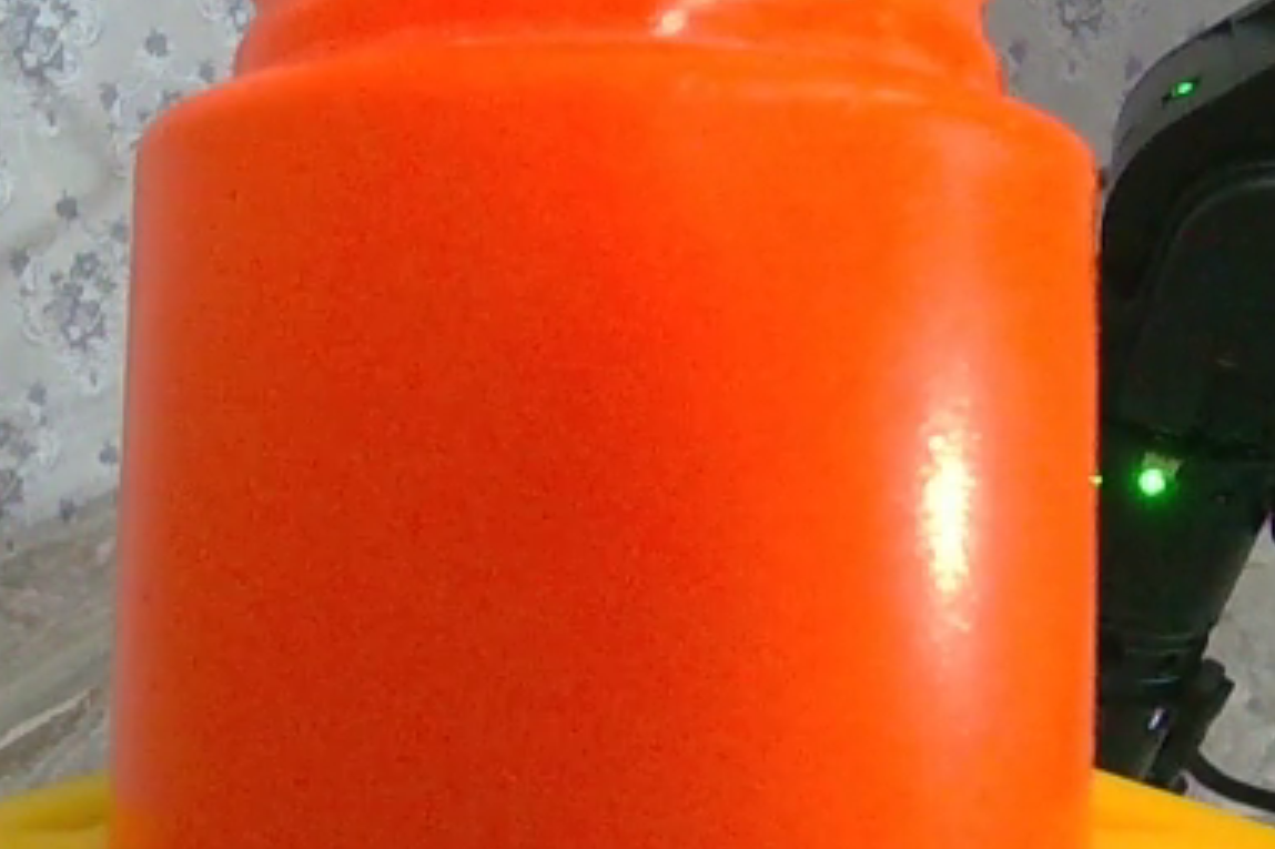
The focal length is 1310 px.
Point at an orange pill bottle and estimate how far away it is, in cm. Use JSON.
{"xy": [594, 371], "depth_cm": 5.0}
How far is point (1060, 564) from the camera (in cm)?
6.0
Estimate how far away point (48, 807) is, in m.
0.077
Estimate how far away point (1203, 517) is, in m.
0.275
